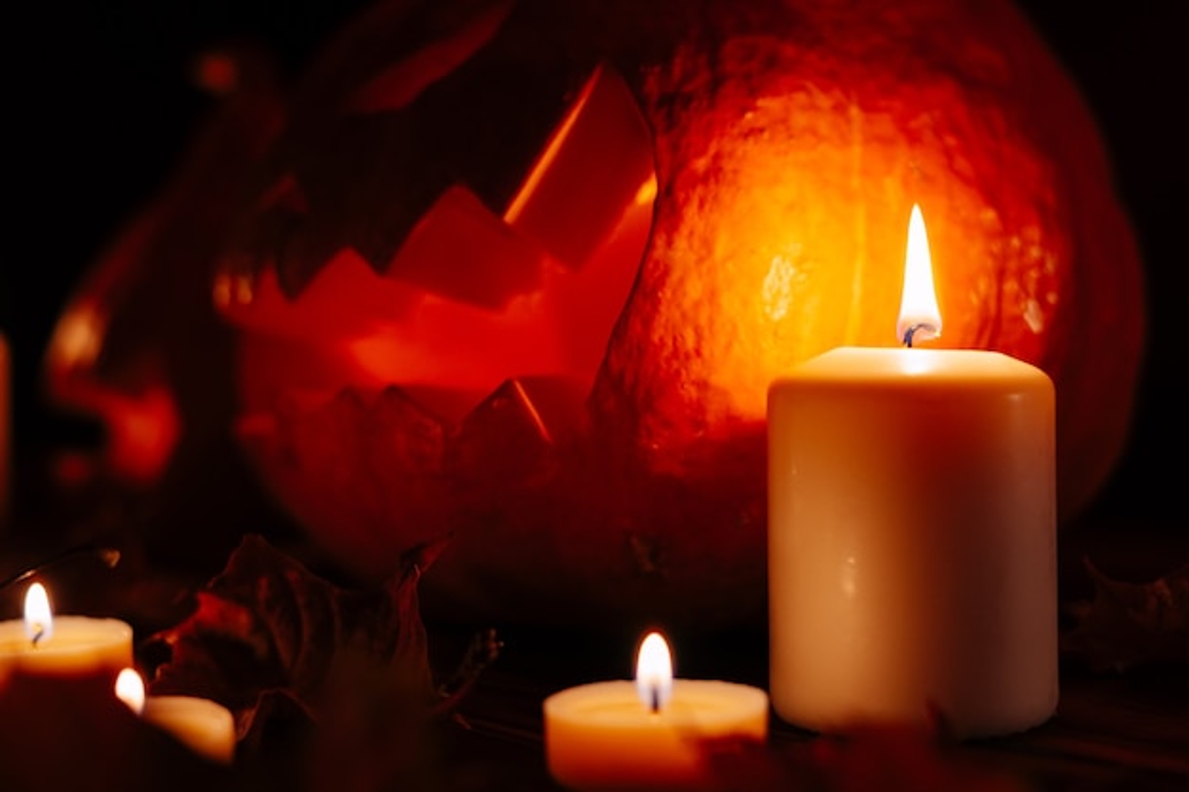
Where along the depth axis is the small lit candle seen at 912,534, counting from the camera? -> 413 millimetres
Measure the candle top rim seen at 918,367 to the dried leaf seen at 293,635, straight line. -> 129 millimetres
Ranking the dried leaf seen at 293,635 and the jack-o-lantern carved mouth seen at 458,266 by distance from the camera, which comes out farther? -> the jack-o-lantern carved mouth
What's the 3D distance the jack-o-lantern carved mouth seen at 458,266 to the candle flame seen at 918,287? -> 111 millimetres
does the candle top rim seen at 918,367 exceed 600 millimetres in distance from the camera -> no
Compute the depth of the candle flame seen at 918,287 in camera coordinates. -> 441 millimetres
What's the distance to the surface at 631,437 from the camera position? -> 474 millimetres
